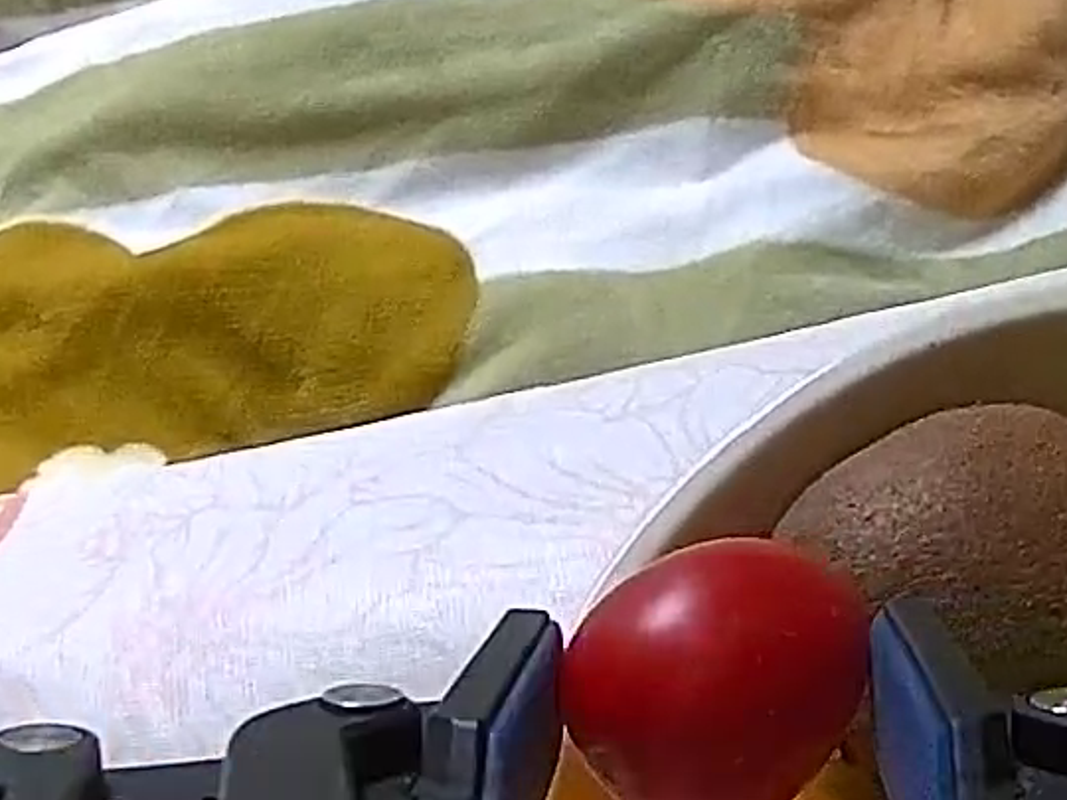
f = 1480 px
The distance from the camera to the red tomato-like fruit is 6 in.
